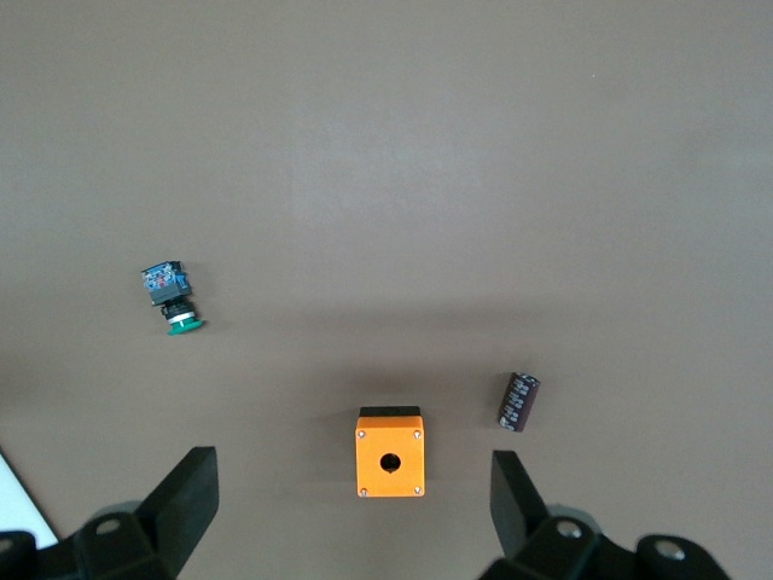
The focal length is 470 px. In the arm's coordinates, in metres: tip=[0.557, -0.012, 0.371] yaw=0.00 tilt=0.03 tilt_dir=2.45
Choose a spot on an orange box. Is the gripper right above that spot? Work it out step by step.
Orange box: pixel (390, 431)
Going straight down, the gripper lands at: (384, 312)
Error right in the image ~ 0.007 m
Error up in the image ~ -0.121 m
Image right, in the arm's axes = (cos(yaw), sin(yaw)) = (cos(0.00), sin(0.00)) = (1.000, 0.000)
Image up, in the arm's axes = (-sin(yaw), cos(yaw)) = (0.000, 1.000)
Move = error right * image right + error up * image up = 0.007 * (1.000, 0.000) + (-0.121) * (0.000, 1.000) = (0.007, -0.121) m
New position = tip + move = (0.557, -0.012) + (0.007, -0.121) = (0.564, -0.133) m
Distance to move = sqrt(0.007**2 + (-0.121)**2) = 0.121 m
Lined up (within 0.02 m)? 0.121 >= 0.02, so no
